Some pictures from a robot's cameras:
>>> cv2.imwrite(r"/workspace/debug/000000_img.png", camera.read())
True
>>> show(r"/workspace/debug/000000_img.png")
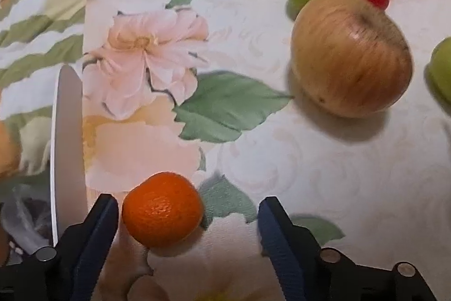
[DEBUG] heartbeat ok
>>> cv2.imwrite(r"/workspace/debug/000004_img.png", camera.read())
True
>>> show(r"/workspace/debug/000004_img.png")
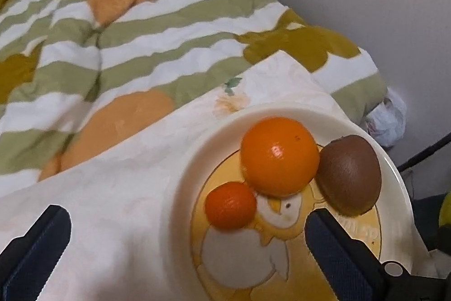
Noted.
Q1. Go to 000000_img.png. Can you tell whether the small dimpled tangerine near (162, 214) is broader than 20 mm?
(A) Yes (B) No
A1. A

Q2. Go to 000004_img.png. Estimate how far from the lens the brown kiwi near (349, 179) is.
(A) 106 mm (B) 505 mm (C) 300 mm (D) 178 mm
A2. D

